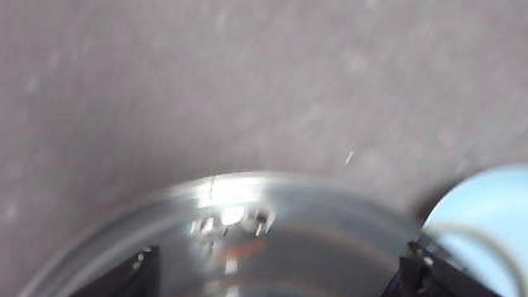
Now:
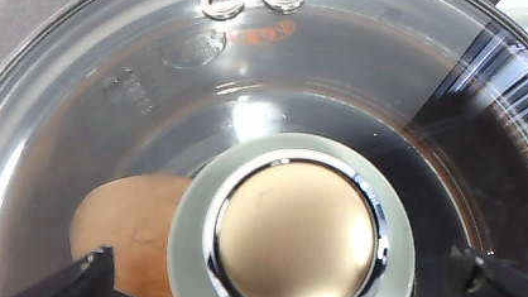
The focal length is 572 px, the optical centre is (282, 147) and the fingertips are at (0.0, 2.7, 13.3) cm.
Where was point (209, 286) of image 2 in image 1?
out of view
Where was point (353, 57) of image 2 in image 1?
[314, 265]
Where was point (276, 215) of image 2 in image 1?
out of view
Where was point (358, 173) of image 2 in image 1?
out of view
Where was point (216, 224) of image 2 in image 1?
out of view
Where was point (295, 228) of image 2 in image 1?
out of view
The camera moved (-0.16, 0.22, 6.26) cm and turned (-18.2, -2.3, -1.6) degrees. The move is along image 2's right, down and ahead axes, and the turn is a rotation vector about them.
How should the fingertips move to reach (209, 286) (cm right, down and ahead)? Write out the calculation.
Match in image 1: out of view, so can't triangulate
Depth ≈ 14.0 cm
Right of the camera = (x − centre x) × depth / focal length = (209 − 282) × 14.0 / 572 = -1.8 cm
Down from the camera = (y − centre y) × depth / focal length = (286 − 147) × 14.0 / 572 = 3.4 cm
From the fingertips = (right, down, depth) − fingertips = (-1.8, 3.4, 14.0) − (0.0, 2.7, 13.3) = (-1.8, 0.7, 0.7) cm
Would the fingertips close on that exact spot? yes
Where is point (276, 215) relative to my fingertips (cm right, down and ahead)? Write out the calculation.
Match in image 1: out of view, so can't triangulate
Depth ≈ 14.0 cm
Right of the camera = (x − centre x) × depth / focal length = (276 − 282) × 14.0 / 572 = -0.1 cm
Down from the camera = (y − centre y) × depth / focal length = (215 − 147) × 14.0 / 572 = 1.7 cm
From the fingertips = (right, down, depth) − fingertips = (-0.1, 1.7, 14.0) − (0.0, 2.7, 13.3) = (-0.1, -1.0, 0.7) cm
Would the fingertips close on that exact spot? maybe
